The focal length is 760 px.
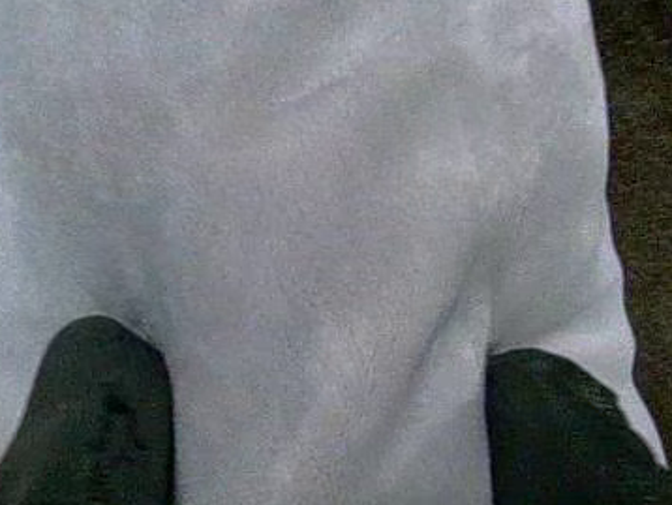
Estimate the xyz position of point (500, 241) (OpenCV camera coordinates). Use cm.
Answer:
(1.8, -0.1, 8.7)

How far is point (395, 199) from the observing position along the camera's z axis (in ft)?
0.255

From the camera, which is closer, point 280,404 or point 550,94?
point 280,404

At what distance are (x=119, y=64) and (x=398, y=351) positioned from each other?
0.042 meters

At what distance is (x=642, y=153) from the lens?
0.143 meters

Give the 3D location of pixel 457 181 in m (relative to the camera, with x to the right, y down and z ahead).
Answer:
(0.012, -0.007, 0.082)

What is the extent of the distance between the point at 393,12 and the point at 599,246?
0.151 feet

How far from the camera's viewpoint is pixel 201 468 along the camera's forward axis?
0.075 meters

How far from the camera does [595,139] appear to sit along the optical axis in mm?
103

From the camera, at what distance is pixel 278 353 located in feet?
0.244

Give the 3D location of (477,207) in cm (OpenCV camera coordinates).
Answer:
(1.5, -0.5, 8.4)

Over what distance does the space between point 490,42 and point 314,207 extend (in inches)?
1.17

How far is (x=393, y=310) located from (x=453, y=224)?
0.012 m

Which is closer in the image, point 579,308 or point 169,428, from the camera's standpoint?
point 169,428

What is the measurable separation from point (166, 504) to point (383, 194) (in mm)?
38

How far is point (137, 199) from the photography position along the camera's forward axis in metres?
0.081

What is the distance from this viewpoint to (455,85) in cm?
8.4

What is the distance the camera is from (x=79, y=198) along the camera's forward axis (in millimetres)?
86

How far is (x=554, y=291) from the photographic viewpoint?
0.321ft
